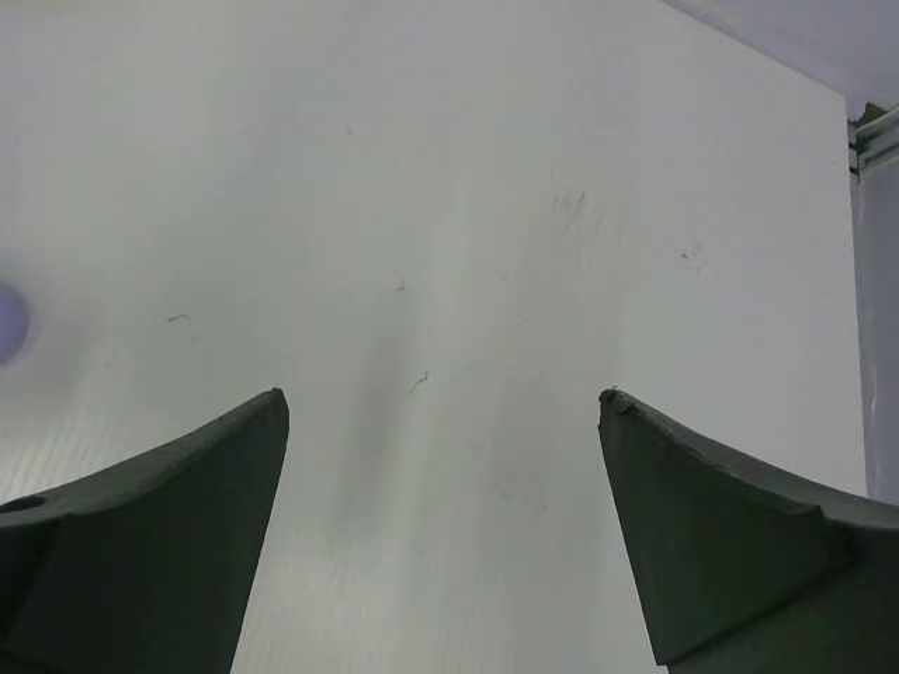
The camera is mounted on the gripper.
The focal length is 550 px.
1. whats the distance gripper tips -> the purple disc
227 mm.
